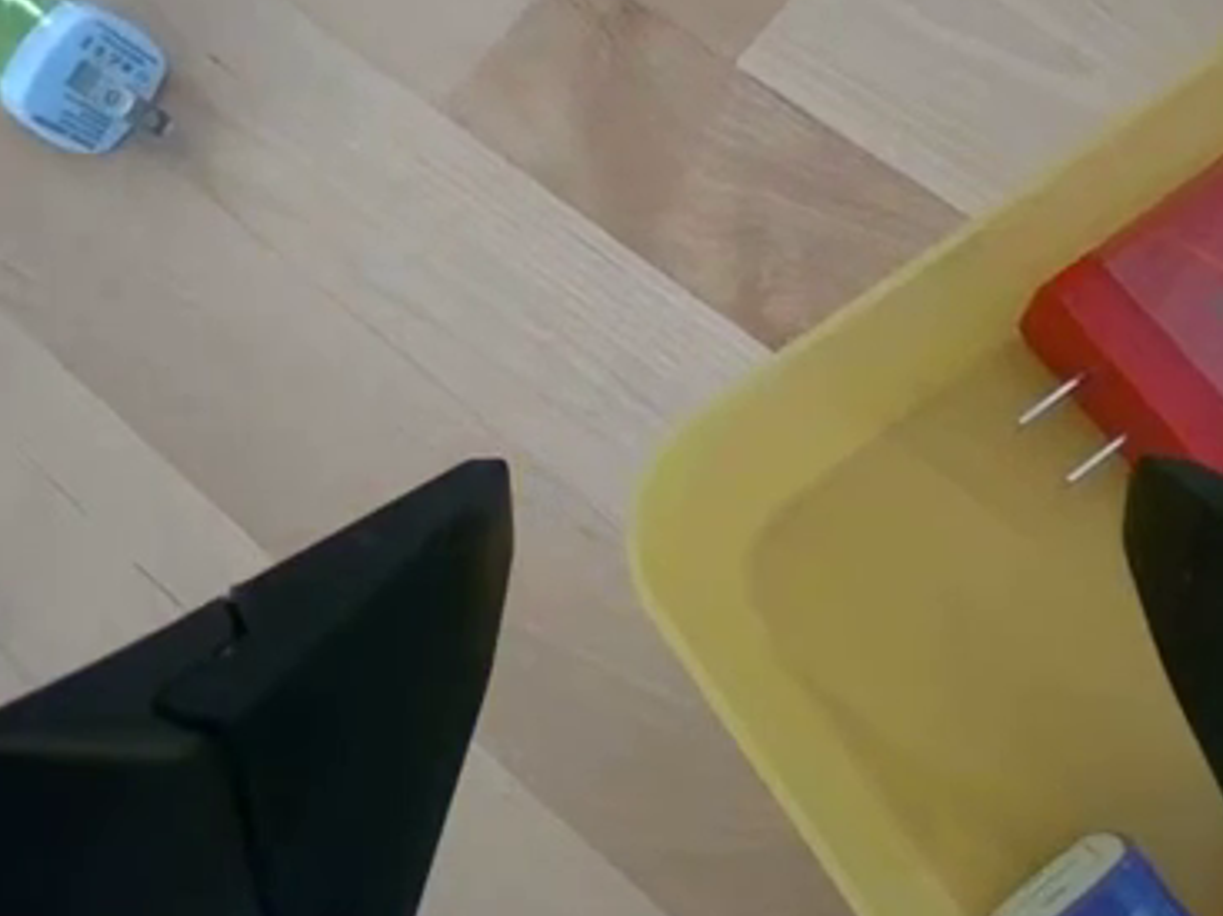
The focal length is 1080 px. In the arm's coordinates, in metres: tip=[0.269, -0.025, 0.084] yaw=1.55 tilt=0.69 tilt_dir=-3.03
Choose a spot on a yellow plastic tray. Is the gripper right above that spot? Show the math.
Yellow plastic tray: pixel (771, 511)
Where the gripper would land: (848, 590)
Gap right in the image ≈ -0.014 m
Gap up in the image ≈ 0.016 m
Image right, in the arm's axes = (cos(yaw), sin(yaw)) = (cos(1.55), sin(1.55)) = (0.021, 1.000)
Image up, in the arm's axes = (-sin(yaw), cos(yaw)) = (-1.000, 0.021)
Move = gap right × image right + gap up × image up = -0.014 × (0.021, 1.000) + 0.016 × (-1.000, 0.021) = (-0.016, -0.014) m
New position = tip + move = (0.269, -0.025) + (-0.016, -0.014) = (0.253, -0.039) m
Length of the move = √((-0.016)² + (-0.014)²) = 0.021 m
Lined up (within 0.02 m)? 0.021 ≥ 0.02, so no
